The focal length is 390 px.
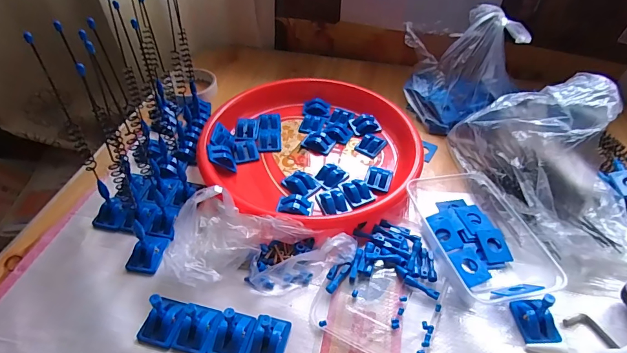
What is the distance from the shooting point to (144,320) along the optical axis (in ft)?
1.215

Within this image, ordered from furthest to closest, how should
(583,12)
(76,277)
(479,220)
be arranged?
(583,12) > (479,220) > (76,277)

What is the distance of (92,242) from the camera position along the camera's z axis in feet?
1.446

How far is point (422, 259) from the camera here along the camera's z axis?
1.404ft

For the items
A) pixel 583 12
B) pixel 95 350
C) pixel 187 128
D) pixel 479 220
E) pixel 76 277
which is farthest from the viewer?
pixel 583 12

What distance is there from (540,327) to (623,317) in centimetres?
9.6

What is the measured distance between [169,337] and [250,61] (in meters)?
0.537

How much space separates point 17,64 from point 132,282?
35.57 inches

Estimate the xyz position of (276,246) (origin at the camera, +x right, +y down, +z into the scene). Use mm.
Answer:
(-42, 79, 440)

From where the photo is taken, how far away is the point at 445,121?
1.962 ft

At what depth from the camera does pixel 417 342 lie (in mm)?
367

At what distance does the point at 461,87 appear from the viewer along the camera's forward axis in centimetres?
58.0

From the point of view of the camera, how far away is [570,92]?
457 mm

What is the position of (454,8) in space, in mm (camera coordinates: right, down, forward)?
(265, -315, 725)

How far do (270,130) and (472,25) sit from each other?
0.330 m

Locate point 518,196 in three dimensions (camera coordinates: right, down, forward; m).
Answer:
(0.250, 0.025, 0.472)

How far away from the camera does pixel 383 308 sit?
39.4 cm

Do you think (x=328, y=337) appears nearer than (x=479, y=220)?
Yes

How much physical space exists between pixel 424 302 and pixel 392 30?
1.766 feet

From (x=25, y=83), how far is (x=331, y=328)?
3.508ft

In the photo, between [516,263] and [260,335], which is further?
[516,263]

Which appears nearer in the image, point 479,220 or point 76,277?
point 76,277

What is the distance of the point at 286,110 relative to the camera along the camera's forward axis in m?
0.624
